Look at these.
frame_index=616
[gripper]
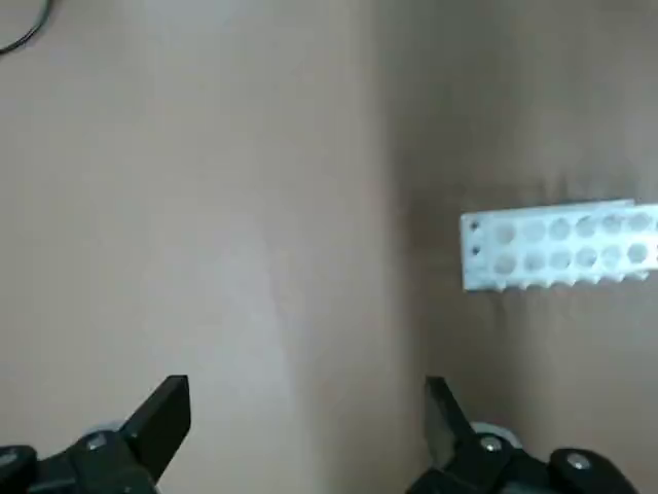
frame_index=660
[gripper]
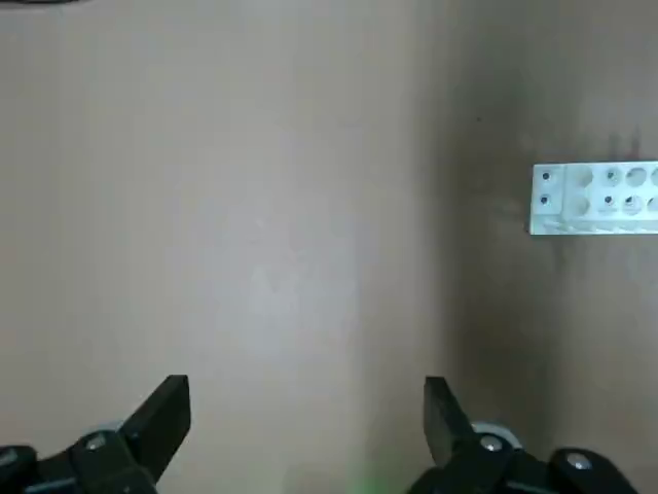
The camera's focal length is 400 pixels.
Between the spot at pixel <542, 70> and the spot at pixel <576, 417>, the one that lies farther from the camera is the spot at pixel <576, 417>.
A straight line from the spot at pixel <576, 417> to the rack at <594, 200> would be 0.354 m long.
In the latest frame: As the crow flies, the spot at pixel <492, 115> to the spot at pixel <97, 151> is 0.582 m.
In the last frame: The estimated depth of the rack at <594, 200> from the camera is 0.511 m.
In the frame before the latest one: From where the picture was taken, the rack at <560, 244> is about 0.433 m away.
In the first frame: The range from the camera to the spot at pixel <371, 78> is 0.500 m.
